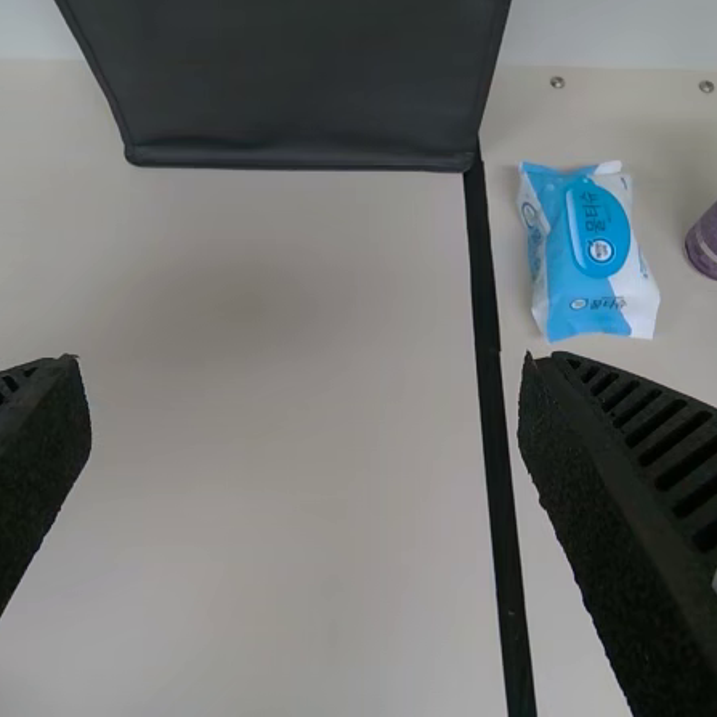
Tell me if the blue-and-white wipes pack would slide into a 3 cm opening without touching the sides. No
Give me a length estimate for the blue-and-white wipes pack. 12.6 cm.
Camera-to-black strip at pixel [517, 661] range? Estimated at 38.4 cm.
